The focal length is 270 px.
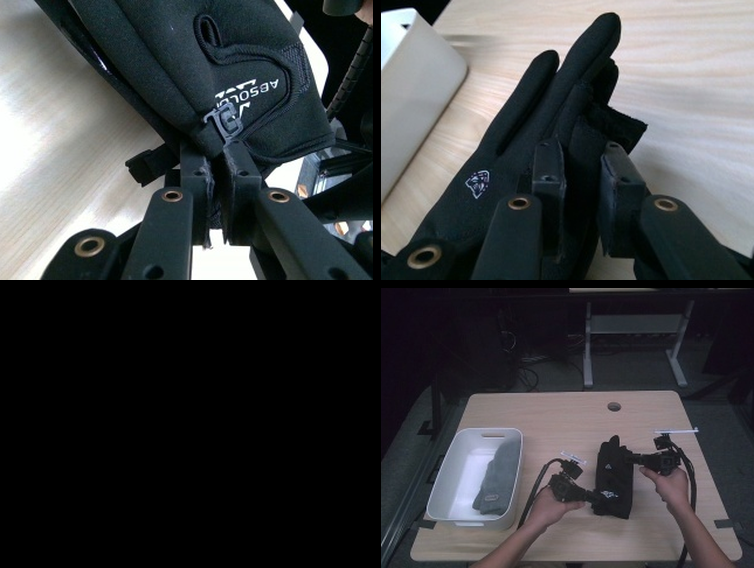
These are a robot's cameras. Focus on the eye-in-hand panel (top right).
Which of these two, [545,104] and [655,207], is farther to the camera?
[545,104]

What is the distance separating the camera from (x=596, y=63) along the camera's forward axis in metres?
0.110

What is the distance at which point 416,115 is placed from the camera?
326 millimetres

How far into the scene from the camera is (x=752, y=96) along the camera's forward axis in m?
0.181

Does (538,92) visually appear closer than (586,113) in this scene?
No

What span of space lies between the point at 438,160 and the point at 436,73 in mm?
109

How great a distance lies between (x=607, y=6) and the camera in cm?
29.4

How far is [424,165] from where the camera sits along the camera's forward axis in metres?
0.326

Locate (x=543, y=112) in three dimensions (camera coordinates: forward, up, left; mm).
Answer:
(120, 12, 11)

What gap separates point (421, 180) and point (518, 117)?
0.247m

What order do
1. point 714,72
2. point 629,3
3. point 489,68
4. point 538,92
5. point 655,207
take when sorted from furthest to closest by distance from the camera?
1. point 489,68
2. point 629,3
3. point 714,72
4. point 538,92
5. point 655,207

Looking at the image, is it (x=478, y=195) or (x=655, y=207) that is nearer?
(x=655, y=207)

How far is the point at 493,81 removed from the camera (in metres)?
0.338

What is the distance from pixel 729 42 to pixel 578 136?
174 mm

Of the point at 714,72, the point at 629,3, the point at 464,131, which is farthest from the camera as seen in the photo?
the point at 464,131

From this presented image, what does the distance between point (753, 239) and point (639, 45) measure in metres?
0.171

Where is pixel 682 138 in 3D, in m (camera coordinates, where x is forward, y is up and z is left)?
(0.190, 0.001, -0.078)

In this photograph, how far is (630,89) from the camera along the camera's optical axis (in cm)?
22.9

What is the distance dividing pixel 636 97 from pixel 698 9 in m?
0.093

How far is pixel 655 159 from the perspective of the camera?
0.192 meters

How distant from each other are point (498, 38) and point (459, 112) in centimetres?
12.2

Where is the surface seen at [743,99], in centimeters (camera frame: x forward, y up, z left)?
(18.3, 2.6, -11.3)

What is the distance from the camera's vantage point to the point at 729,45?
0.672 feet
